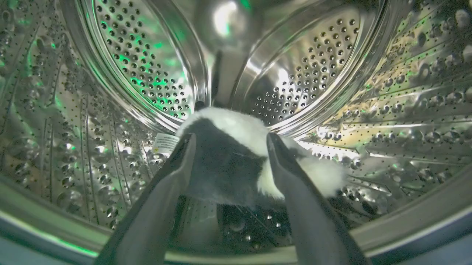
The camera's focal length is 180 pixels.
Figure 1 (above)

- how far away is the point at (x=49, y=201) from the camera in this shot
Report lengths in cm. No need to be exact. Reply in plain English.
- The z-distance from the camera to the point at (x=49, y=201) is 12 cm.
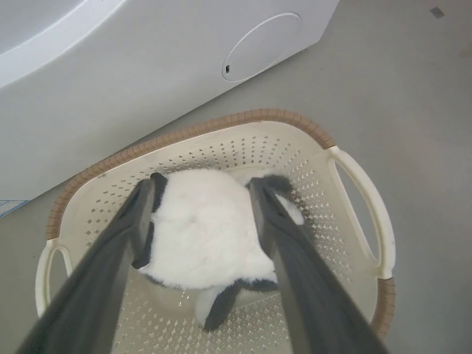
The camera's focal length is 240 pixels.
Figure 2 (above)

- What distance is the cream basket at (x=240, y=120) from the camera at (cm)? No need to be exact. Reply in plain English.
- Judging by eye, the cream basket at (x=240, y=120) is 24 cm from the camera.
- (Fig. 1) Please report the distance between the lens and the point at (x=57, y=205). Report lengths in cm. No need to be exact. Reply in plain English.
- The point at (x=57, y=205) appears at a camera distance of 12 cm.
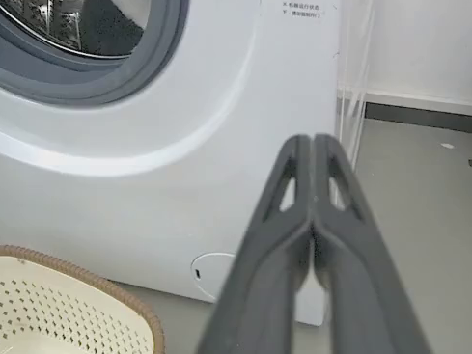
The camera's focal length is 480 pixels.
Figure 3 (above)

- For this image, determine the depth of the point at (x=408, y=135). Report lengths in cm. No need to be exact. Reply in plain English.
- The estimated depth of the point at (x=408, y=135) from the camera is 94 cm.
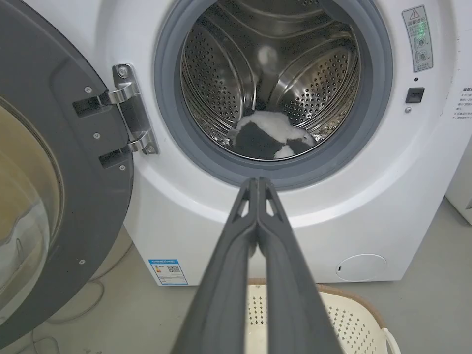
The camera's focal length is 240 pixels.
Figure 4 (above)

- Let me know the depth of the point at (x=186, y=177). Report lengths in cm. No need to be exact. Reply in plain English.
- From the viewpoint of this photo, the point at (x=186, y=177) is 45 cm away.
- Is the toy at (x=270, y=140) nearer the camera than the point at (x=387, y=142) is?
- no
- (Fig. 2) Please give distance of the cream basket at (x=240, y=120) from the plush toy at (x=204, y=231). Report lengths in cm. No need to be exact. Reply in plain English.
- The 3D distance between the cream basket at (x=240, y=120) and the plush toy at (x=204, y=231) comes to 12 cm.
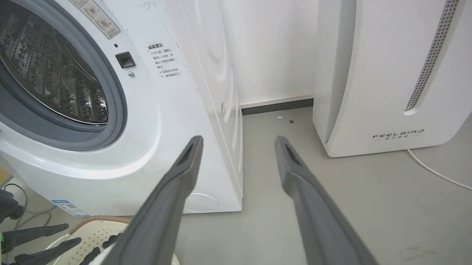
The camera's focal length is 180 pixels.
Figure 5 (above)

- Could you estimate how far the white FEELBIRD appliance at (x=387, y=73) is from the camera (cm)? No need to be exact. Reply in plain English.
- The distance between the lens and the white FEELBIRD appliance at (x=387, y=73) is 40 cm.
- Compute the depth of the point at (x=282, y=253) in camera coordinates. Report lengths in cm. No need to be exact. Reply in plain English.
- The point at (x=282, y=253) appears at a camera distance of 45 cm.
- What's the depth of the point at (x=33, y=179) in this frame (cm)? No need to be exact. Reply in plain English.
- From the viewpoint of this photo, the point at (x=33, y=179) is 47 cm away.
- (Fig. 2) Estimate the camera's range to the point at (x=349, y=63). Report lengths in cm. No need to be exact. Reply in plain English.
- The point at (x=349, y=63) is at a depth of 40 cm.
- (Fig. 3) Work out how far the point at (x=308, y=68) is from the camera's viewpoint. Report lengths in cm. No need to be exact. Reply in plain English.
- Looking through the camera, the point at (x=308, y=68) is about 38 cm away.
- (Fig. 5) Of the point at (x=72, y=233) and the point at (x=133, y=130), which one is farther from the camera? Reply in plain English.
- Out of the point at (x=133, y=130) and the point at (x=72, y=233), the one further from the camera is the point at (x=72, y=233).
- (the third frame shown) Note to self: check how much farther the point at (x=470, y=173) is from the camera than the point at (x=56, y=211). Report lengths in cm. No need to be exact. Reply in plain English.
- From the camera, the point at (x=470, y=173) is more distant than the point at (x=56, y=211) by 21 cm.
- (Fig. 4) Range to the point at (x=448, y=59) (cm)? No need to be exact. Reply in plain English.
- Looking through the camera, the point at (x=448, y=59) is about 27 cm away.
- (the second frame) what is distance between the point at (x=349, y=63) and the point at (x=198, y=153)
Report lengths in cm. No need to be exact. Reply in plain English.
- The segment joining the point at (x=349, y=63) and the point at (x=198, y=153) has a length of 29 cm.
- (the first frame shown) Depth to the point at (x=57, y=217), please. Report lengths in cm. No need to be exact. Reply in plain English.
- The range from the camera to the point at (x=57, y=217) is 12 cm.
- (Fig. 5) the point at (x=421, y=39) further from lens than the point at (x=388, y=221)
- no
